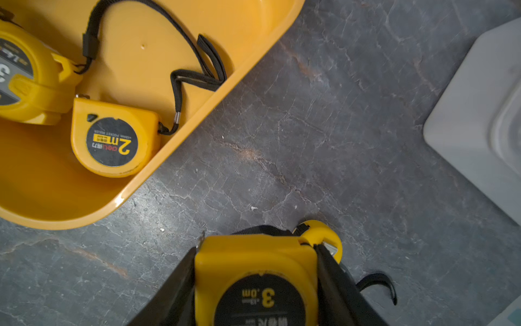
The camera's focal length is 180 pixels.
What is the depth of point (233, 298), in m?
0.074
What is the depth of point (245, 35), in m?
0.175
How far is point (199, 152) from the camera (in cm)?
18.2
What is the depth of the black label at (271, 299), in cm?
7.5
